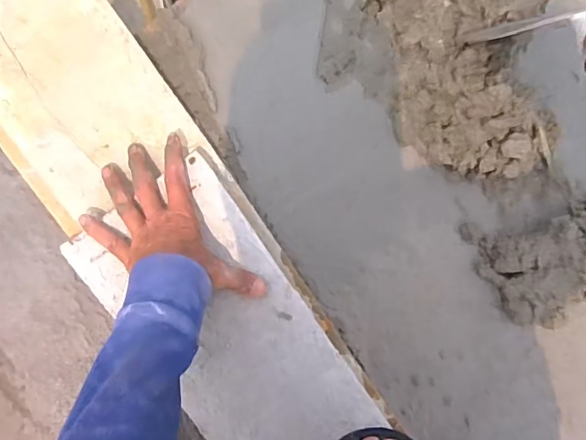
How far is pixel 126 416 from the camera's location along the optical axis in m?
0.300

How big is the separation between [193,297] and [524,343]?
0.403 metres

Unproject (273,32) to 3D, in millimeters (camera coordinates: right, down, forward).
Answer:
(-24, -193, 560)

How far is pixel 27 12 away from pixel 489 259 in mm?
544

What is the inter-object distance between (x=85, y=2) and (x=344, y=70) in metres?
0.273

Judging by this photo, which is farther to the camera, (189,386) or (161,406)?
(189,386)

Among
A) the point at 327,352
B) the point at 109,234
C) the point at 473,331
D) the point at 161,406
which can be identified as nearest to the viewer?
the point at 161,406

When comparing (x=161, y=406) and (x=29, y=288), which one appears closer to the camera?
(x=161, y=406)

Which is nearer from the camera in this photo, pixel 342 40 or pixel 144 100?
pixel 144 100

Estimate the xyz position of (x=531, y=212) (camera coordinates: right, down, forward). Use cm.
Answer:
(25.3, -0.4, 59.8)

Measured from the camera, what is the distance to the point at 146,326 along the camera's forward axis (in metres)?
0.370

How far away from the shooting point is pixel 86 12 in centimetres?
50.4

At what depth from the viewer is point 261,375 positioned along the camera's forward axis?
0.522 m

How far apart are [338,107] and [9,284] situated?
0.402m

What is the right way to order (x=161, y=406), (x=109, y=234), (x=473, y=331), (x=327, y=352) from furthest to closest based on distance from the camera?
(x=473, y=331) > (x=327, y=352) > (x=109, y=234) > (x=161, y=406)

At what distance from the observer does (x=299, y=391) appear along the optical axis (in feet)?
1.735

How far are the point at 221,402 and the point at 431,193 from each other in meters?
0.321

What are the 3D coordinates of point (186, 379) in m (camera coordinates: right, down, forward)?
(-0.111, 0.164, 0.502)

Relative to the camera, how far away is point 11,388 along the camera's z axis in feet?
1.677

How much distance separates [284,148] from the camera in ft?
1.862

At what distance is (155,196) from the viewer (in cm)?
48.6

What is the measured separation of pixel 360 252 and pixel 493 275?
0.475ft

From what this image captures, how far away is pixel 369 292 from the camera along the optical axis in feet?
1.918
